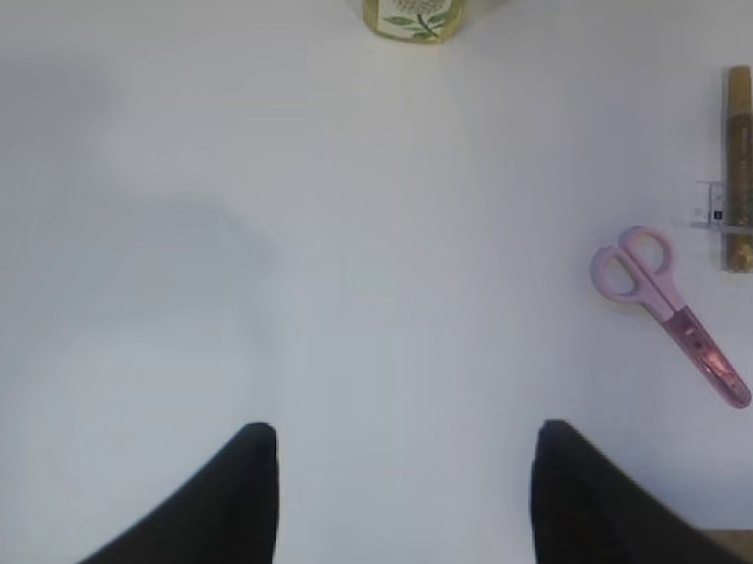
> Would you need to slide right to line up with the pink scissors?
yep
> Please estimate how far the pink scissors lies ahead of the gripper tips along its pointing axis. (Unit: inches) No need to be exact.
Looking down the gripper's axis, the fingertips are behind the pink scissors by 11 inches.
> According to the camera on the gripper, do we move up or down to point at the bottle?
In the wrist camera frame, the gripper points at the bottle by going up.
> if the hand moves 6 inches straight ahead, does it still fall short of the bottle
yep
